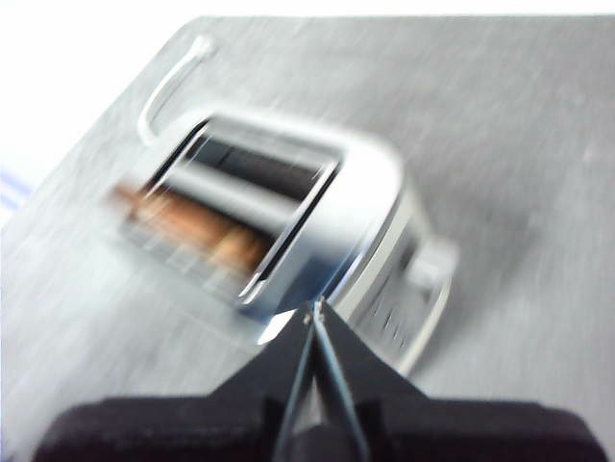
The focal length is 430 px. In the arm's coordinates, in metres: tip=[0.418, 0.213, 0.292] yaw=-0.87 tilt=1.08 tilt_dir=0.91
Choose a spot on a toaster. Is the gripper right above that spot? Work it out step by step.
Toaster: pixel (279, 221)
Where the gripper would land: below the image
Offset right in the image ≈ -0.057 m
Offset up in the image ≈ 0.120 m
Image right, in the arm's axes = (cos(yaw), sin(yaw)) = (cos(-0.87), sin(-0.87)) = (0.645, -0.764)
Image up, in the arm's axes = (-sin(yaw), cos(yaw)) = (0.764, 0.645)
Move = offset right × image right + offset up × image up = -0.057 × (0.645, -0.764) + 0.120 × (0.764, 0.645) = (0.055, 0.121) m
Target = tip + move = (0.418, 0.213) + (0.055, 0.121) = (0.473, 0.334) m
Length of the move = √(0.055² + 0.121²) = 0.133 m
Lined up (within 0.02 m)? 0.133 ≥ 0.02, so no
